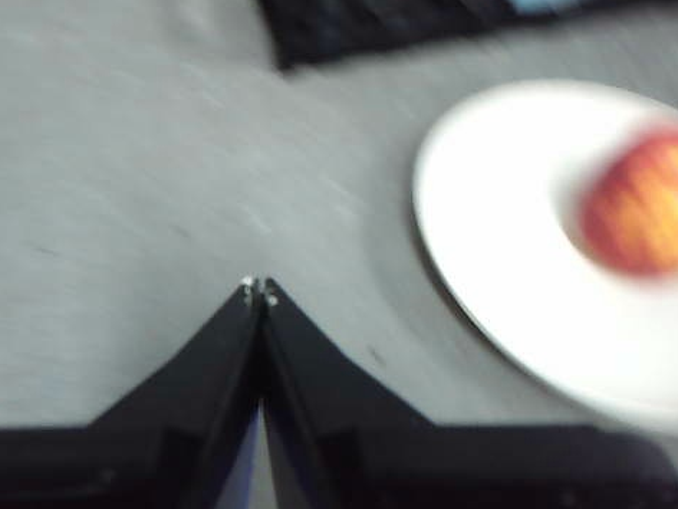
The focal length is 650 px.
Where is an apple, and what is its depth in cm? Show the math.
Position in the image: (642, 225)
Endpoints: (643, 134), (643, 275)
Span in the image = 275 - 134 = 141 px
True span ~ 7.0 cm
Distance from the camera = focal length * true span / span in the image = 650 * 7.0 / 141 = 32.3 cm
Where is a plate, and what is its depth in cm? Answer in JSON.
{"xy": [616, 341], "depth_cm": 32.1}
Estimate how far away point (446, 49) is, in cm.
46.9
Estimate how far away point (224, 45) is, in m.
0.473
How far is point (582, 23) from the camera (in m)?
0.487
